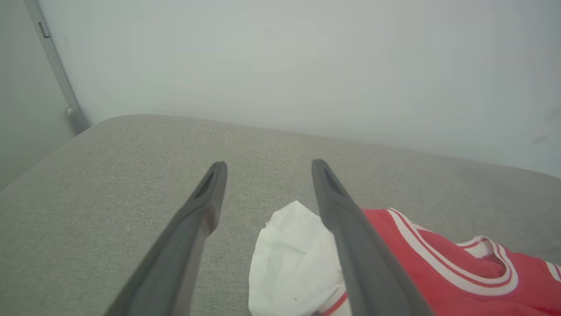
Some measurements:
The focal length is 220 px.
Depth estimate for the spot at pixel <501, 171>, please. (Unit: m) 0.431 m
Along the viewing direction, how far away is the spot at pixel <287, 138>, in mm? 418 mm
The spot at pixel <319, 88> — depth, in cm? 55.6 cm
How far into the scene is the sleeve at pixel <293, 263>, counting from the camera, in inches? 8.3 in
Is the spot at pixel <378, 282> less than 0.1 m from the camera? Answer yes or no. yes
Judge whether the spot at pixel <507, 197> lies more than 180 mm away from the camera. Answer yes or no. yes
